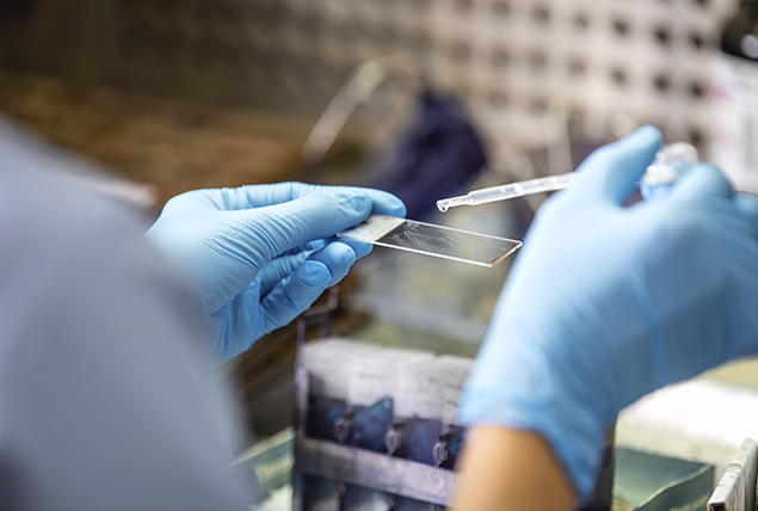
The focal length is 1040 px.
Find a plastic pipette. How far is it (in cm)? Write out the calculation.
Position in the image: (552, 183)
Edge pixels: (437, 204), (697, 159)
Span in pixels = √((697 − 437)² + (204 − 159)²) = 264 px
Actual span ≈ 10.5 cm
Distance from the camera = focal length × actual span ÷ span in pixels = 1040 × 10.5 ÷ 264 = 41.4 cm
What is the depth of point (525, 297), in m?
0.359
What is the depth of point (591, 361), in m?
0.350
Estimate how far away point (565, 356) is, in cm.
35.0
